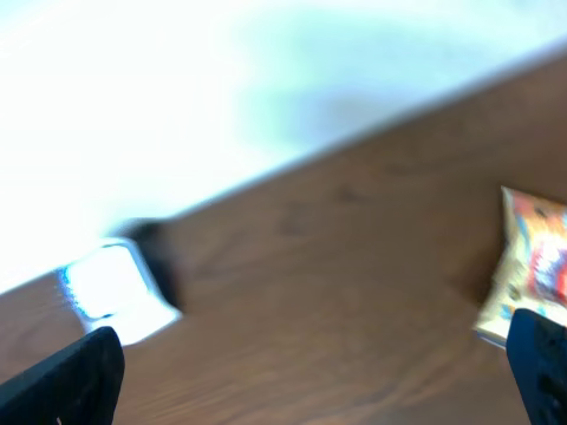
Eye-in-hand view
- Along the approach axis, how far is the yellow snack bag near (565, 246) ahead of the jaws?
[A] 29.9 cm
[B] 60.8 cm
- [A]
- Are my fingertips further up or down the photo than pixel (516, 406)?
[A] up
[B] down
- [A]
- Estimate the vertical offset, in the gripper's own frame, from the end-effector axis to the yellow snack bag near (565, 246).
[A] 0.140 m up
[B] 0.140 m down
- [B]
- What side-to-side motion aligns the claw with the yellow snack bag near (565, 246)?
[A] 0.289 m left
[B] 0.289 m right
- [B]
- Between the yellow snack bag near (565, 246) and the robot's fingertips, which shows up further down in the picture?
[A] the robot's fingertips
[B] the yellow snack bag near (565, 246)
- [A]
